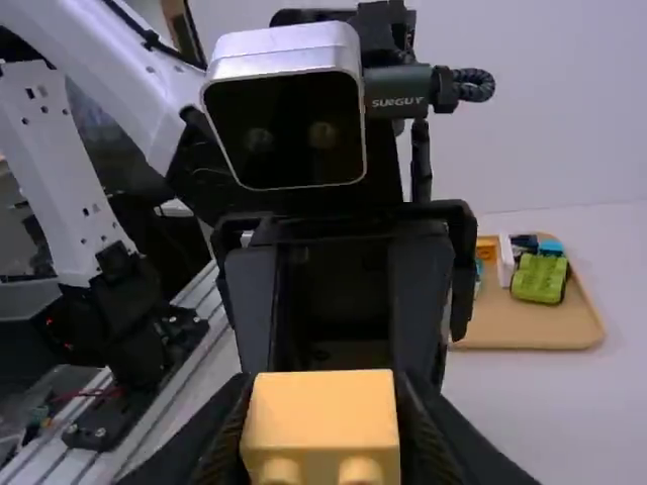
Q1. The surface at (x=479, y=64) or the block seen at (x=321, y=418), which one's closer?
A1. block seen at (x=321, y=418)

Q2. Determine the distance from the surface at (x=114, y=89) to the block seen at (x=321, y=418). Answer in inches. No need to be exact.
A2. 10

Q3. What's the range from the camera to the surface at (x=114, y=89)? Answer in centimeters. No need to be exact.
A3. 24

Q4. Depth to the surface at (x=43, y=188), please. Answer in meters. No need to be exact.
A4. 0.34

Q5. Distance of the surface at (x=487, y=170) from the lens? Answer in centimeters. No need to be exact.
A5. 73

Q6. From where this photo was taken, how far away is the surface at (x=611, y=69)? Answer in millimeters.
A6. 609

